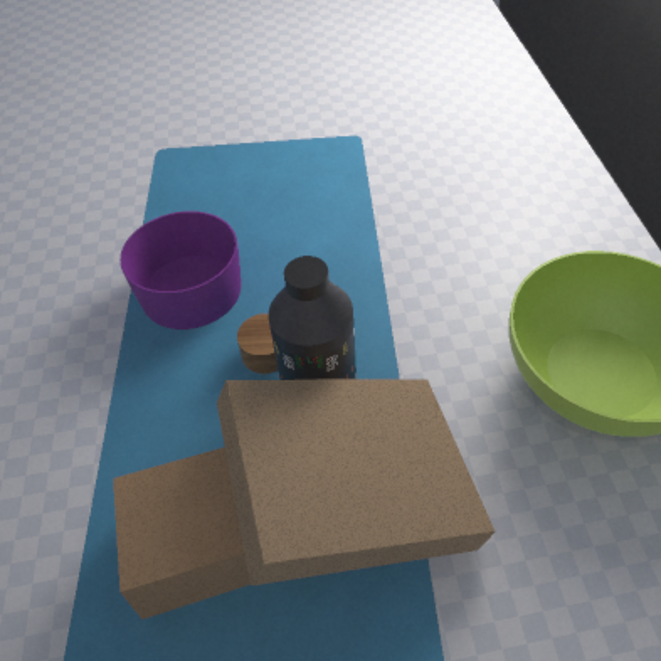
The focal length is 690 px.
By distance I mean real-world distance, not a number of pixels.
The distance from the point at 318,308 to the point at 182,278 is 22.5 centimetres.
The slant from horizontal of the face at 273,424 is 24°.
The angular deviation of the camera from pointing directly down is 38°.
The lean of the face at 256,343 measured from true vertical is 89°.
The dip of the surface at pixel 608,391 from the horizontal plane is 0°.
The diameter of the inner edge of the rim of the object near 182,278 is 9.6 centimetres.
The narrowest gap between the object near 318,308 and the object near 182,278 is 8.1 centimetres.
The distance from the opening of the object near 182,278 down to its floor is 5.1 centimetres.
